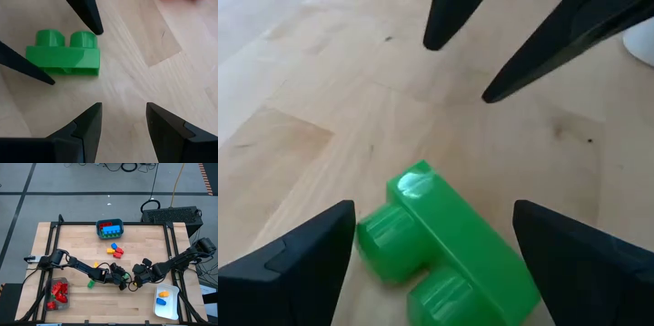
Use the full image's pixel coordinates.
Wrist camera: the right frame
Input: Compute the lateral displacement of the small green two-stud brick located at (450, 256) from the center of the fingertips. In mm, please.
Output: right by 4 mm
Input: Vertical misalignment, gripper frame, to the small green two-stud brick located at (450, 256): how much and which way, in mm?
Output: down by 4 mm
